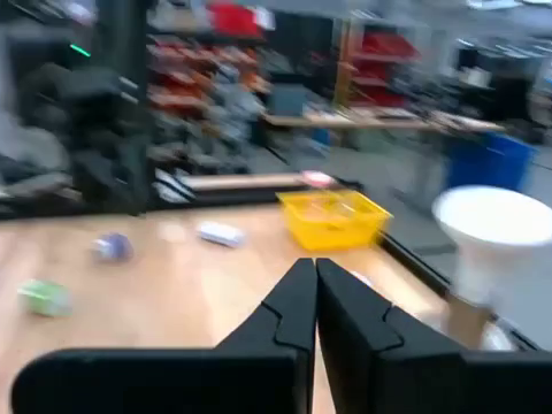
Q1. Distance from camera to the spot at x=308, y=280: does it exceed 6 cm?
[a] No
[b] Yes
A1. [b]

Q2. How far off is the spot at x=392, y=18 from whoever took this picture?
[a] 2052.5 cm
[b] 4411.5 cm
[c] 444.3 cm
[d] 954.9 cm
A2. [c]

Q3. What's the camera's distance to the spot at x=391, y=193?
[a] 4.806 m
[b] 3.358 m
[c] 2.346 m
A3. [b]

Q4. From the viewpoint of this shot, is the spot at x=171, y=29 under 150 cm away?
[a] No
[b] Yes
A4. [a]

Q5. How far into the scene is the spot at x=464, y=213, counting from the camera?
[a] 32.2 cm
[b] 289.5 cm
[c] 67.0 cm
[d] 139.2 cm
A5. [a]

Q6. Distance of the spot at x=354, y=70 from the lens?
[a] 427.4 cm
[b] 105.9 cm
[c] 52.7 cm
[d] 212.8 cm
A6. [a]

